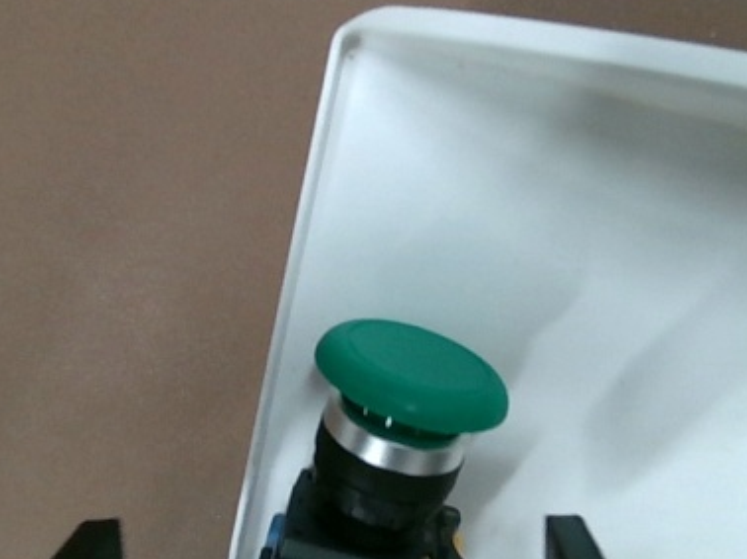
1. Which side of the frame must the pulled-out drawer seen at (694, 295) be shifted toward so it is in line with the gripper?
Left.
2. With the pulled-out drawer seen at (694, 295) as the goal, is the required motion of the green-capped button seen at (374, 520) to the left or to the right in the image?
Right.
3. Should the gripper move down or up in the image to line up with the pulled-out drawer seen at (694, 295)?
Up.
